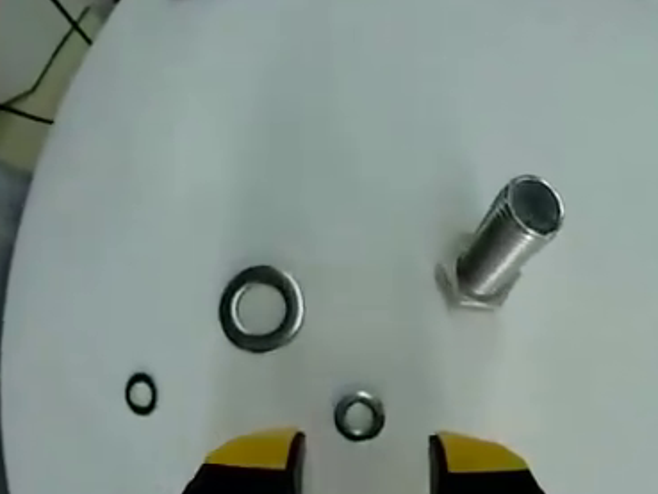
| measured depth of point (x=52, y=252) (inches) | 6.9 |
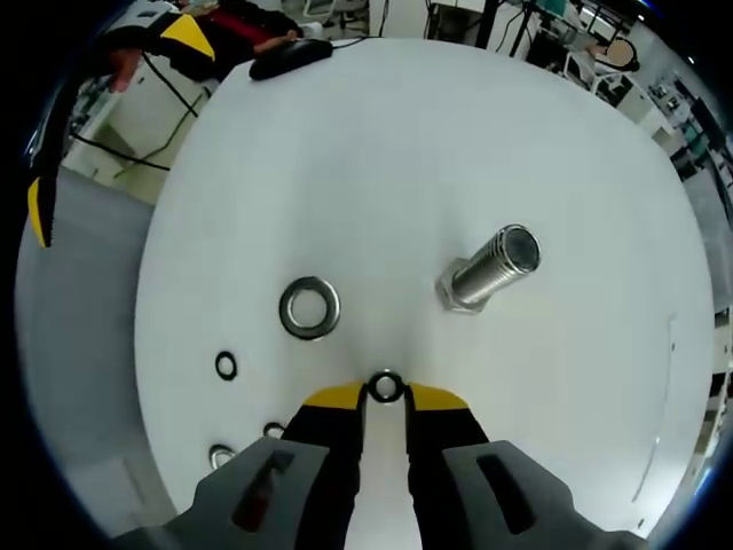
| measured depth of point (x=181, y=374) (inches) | 4.8 |
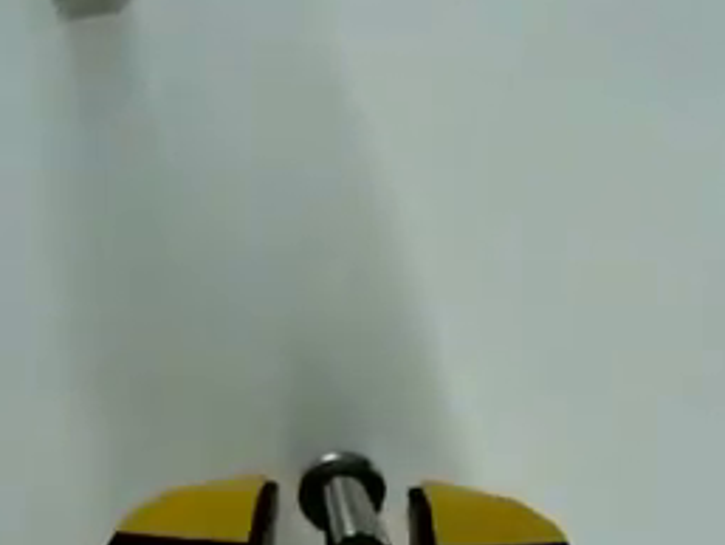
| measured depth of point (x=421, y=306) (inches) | 5.8 |
